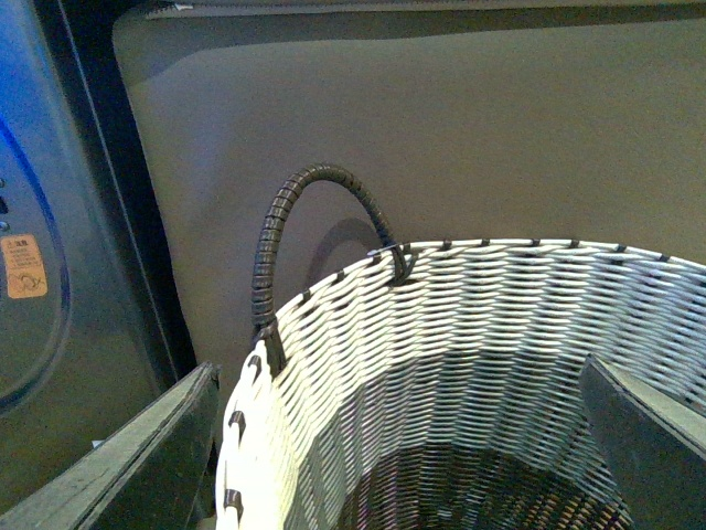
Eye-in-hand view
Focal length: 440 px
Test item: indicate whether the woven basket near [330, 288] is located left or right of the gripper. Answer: Left.
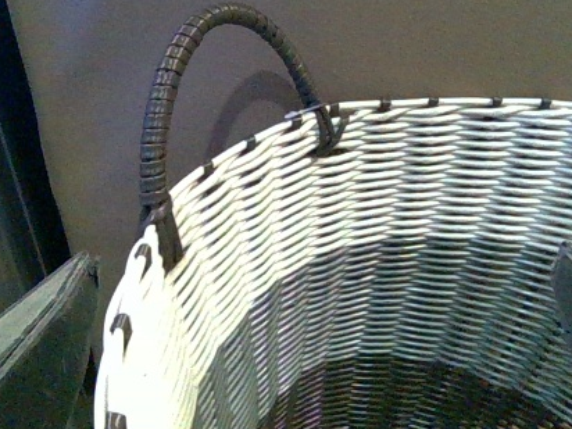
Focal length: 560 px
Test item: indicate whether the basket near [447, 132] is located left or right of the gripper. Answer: Right.
